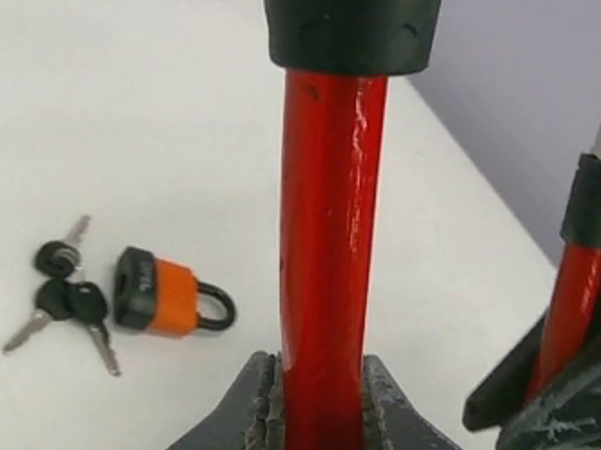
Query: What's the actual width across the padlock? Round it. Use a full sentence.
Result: The span of the padlock from edge to edge is 4 centimeters.
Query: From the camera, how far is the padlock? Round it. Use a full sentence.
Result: The scene depth at the padlock is 38 centimeters.
